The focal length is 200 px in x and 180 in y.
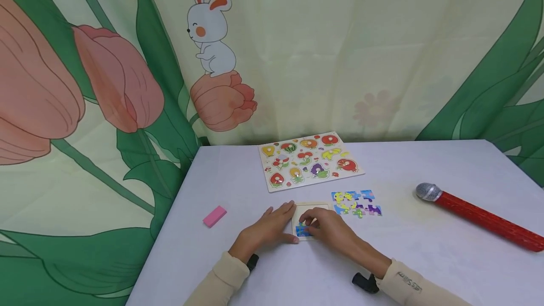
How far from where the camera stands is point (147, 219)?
0.500 meters

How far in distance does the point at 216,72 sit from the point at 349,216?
58.2 cm

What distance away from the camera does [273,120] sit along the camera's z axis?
0.720m

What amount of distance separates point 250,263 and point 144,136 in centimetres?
46.5

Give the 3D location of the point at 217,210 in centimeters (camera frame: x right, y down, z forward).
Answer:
(-14.2, 17.5, 54.7)

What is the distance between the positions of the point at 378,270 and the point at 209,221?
0.397m

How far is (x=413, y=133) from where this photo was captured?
0.731m

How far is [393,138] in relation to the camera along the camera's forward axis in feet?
2.494

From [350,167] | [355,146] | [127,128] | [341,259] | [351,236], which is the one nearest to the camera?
[351,236]

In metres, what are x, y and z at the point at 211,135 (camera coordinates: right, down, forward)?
(-0.226, -0.079, 0.775)

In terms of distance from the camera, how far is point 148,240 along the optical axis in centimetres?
50.3

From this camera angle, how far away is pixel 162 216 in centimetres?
55.2

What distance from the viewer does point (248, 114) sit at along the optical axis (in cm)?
73.0

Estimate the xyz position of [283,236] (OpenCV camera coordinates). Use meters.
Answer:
(0.034, 0.216, 0.465)

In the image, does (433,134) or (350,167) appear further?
(433,134)

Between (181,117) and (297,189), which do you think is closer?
(297,189)

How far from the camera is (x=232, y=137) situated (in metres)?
0.798

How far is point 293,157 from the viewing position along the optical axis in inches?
26.57

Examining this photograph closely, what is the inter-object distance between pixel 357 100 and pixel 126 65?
66.7 centimetres

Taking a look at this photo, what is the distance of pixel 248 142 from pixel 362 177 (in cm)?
45.8

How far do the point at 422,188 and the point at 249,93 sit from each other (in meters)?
0.583

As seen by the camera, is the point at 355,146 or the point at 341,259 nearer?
the point at 341,259

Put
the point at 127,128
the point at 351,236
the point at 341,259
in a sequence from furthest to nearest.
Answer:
1. the point at 127,128
2. the point at 341,259
3. the point at 351,236
